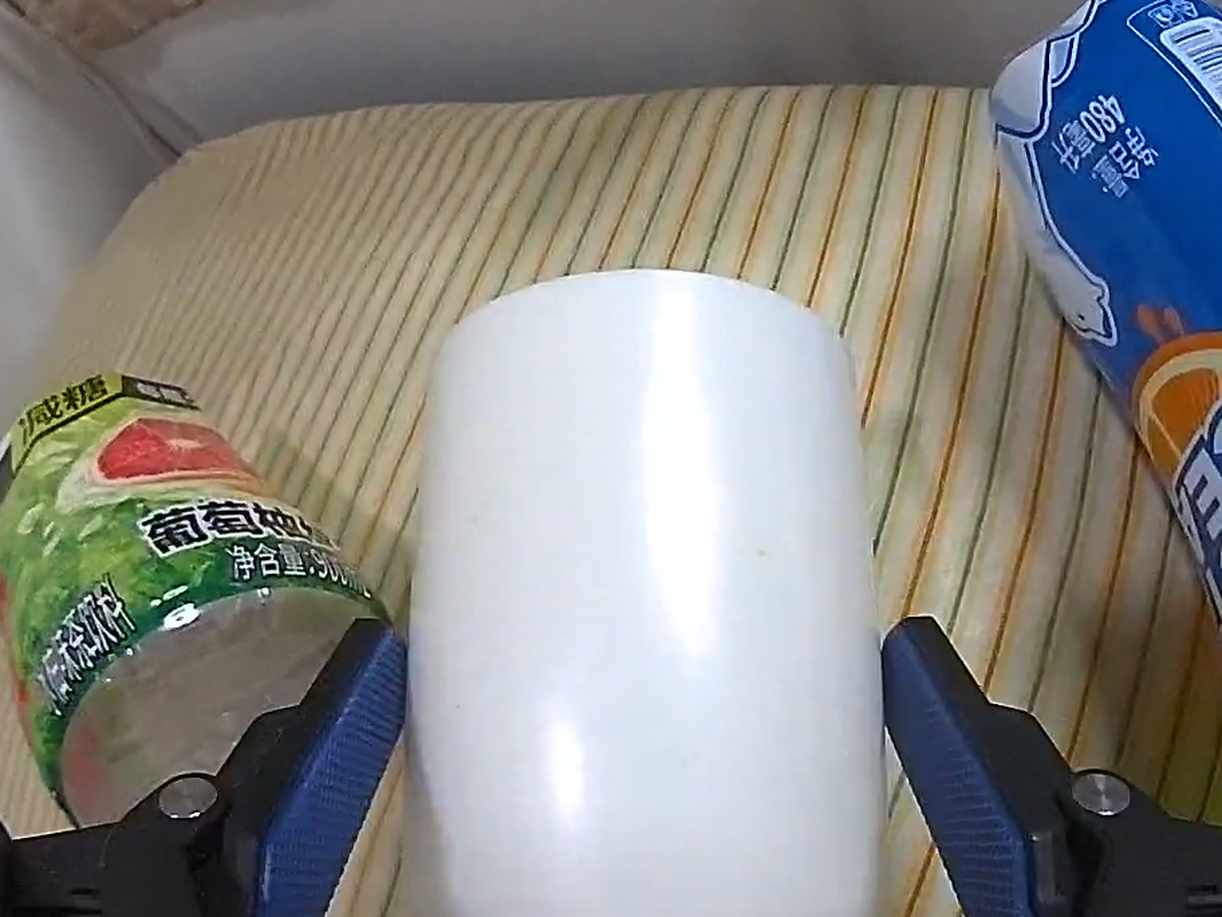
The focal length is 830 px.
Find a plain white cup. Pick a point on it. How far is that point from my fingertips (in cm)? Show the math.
Where the fingertips would meet: at (652, 641), depth ≈ 12.9 cm
Plain white cup: at (642, 626), depth ≈ 9.3 cm
Ahead = object depth - fingertip depth = 9.3 - 12.9 = -3.6 cm
Right of the fingertips ≈ -0.1 cm
Down from the fingertips ≈ -1.2 cm
Total distance = √(ahead² + right² + down²) = √((-3.6)² + (-0.1)² + (-1.2)²) = 3.8 cm
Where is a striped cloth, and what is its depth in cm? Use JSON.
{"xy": [299, 270], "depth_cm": 26.5}
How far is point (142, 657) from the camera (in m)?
0.115
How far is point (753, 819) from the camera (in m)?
0.085
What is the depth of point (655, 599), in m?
0.095
